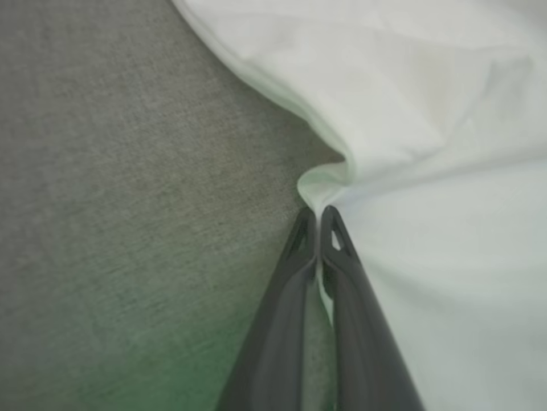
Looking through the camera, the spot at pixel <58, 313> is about 0.081 m away.
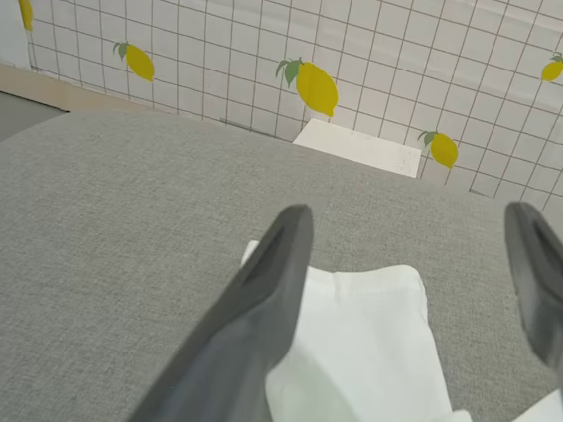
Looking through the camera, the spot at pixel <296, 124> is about 0.929 m away.
